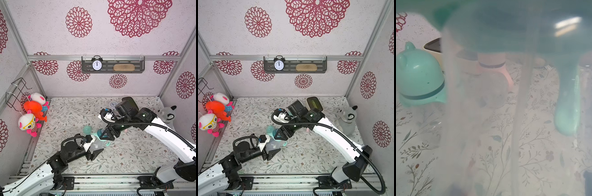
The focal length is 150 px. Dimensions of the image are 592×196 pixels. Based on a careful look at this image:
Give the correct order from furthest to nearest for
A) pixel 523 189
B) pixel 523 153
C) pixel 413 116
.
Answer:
pixel 413 116 → pixel 523 153 → pixel 523 189

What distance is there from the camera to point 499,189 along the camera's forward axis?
287mm

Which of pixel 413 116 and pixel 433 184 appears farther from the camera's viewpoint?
pixel 413 116

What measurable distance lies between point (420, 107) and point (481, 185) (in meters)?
0.169

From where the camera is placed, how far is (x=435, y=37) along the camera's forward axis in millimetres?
714

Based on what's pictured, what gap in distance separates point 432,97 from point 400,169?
0.521 ft

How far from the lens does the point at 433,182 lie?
307 millimetres

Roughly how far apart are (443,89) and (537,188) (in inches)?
9.14

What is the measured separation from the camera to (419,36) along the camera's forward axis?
67.0cm

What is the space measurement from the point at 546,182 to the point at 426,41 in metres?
0.667

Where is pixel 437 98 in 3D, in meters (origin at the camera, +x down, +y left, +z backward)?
(0.000, 0.084, -0.268)

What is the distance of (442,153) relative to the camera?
14.00 inches

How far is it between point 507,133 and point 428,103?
16.7 cm

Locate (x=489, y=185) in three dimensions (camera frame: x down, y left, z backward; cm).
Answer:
(15.2, 0.4, -29.6)

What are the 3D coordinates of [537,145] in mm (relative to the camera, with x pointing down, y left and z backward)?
(98, -97, -322)

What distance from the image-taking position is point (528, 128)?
34.7 centimetres

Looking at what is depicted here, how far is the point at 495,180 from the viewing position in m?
0.299

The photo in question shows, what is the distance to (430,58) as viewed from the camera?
0.845 feet

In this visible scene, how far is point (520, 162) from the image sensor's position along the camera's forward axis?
31.0 cm

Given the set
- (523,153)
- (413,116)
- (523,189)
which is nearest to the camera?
(523,189)
